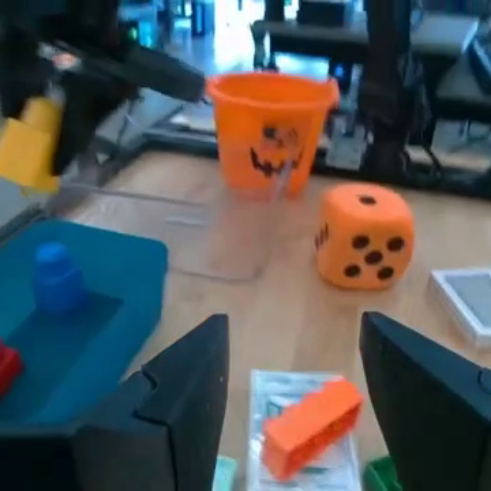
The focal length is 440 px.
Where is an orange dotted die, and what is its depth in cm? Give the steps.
Position in the image: (364, 239)
Endpoints: (364, 184), (364, 288)
Size in pixels = 288 - 184 = 104 px
True size ≈ 10.2 cm
Depth = focal length * true size / size in pixels = 440 * 10.2 / 104 = 43.2 cm
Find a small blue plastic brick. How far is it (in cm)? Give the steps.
Position in the image: (59, 280)
Endpoints: (60, 243), (60, 313)
Size in pixels = 313 - 243 = 70 px
True size ≈ 6.0 cm
Depth = focal length * true size / size in pixels = 440 * 6.0 / 70 = 37.7 cm
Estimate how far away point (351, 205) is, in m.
0.41
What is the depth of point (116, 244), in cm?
37.7
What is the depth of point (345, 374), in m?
0.34
